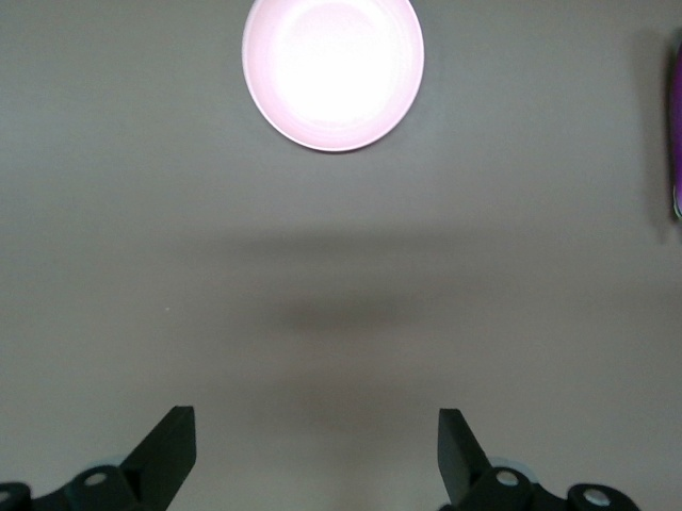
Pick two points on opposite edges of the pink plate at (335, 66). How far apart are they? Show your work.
Real size ≈ 19.3 cm
Edge pixels: (245, 75), (421, 75)
Size in the image = 421 - 245 = 176 px
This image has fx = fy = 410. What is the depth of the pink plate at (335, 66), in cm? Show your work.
Depth = focal length · real size / size in the image = 410 · 19.3 / 176 = 45.0 cm
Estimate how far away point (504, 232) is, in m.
0.509
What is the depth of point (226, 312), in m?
0.537
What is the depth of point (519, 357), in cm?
54.0
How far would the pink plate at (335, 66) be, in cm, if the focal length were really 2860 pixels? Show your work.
Depth = focal length · real size / size in the image = 2860 · 19.3 / 176 = 313.6 cm
